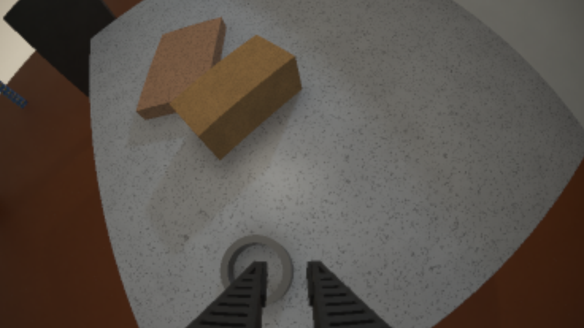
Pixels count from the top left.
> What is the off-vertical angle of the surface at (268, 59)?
Approx. 90°.
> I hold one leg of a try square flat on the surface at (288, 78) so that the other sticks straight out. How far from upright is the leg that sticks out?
Approx. 90°.
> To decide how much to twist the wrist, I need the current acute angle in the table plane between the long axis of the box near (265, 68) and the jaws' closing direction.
Approx. 42°.
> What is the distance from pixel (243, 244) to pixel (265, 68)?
Approx. 26 cm.
